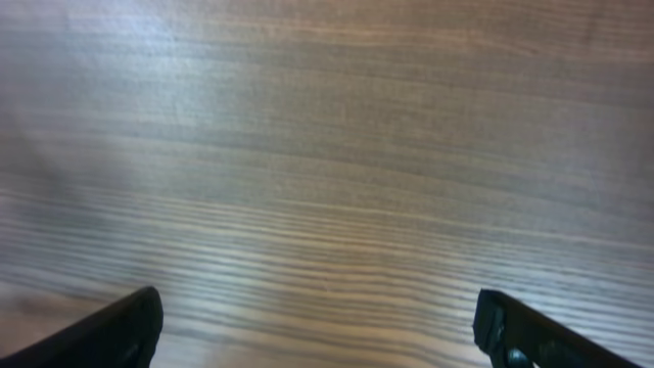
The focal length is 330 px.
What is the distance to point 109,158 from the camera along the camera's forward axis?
0.279 m

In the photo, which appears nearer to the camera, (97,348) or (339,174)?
(97,348)

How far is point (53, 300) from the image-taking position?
32.5 cm

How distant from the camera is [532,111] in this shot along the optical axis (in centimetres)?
22.4

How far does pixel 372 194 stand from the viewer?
0.254 m

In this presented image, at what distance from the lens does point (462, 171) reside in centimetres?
24.0

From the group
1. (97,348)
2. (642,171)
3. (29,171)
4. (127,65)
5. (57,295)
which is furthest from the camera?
(57,295)

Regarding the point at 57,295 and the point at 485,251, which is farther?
the point at 57,295

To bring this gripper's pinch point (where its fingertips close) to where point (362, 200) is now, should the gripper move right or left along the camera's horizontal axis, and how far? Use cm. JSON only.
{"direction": "right", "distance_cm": 3.0}

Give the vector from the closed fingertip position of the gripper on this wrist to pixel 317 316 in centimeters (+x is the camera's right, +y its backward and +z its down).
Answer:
(-0.5, -19.1, 8.0)

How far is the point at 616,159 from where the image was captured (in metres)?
0.224

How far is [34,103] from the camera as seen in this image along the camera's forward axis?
0.909 ft

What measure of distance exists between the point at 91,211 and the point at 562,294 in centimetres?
39.7

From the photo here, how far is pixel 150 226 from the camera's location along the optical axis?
0.947 ft

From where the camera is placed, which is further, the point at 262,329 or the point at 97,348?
the point at 262,329

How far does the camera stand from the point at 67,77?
267mm

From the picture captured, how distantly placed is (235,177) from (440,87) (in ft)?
0.553

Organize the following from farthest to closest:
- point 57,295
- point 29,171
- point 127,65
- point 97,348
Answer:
point 57,295 → point 29,171 → point 127,65 → point 97,348

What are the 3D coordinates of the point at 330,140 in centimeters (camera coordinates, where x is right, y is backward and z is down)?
(0.5, -24.9, -3.2)

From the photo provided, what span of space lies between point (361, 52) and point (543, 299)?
231mm

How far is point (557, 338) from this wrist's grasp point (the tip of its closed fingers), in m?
0.055

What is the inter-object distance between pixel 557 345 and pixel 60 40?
0.353 meters

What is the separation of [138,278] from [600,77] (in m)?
0.395

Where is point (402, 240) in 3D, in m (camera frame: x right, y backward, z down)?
(0.061, -0.259, 0.045)

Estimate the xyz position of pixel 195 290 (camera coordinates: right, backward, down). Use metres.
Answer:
(-0.116, -0.298, 0.097)

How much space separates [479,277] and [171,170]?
0.860 feet

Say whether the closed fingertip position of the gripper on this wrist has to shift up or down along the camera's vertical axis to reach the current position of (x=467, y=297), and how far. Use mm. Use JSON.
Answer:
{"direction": "down", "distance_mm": 56}
